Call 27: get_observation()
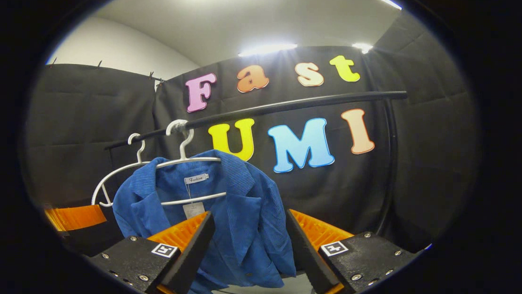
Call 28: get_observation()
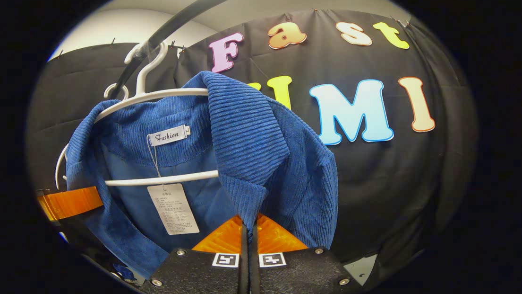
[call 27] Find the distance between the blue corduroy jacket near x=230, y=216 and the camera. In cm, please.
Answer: 30.6 cm
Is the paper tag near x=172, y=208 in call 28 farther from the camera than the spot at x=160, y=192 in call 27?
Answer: no
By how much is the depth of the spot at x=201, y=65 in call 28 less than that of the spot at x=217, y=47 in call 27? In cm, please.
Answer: 118.9 cm
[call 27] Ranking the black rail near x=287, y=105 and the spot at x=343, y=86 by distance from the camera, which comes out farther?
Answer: the spot at x=343, y=86
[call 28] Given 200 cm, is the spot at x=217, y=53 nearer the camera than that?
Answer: yes
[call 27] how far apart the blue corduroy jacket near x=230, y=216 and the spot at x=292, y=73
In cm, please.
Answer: 105.9 cm
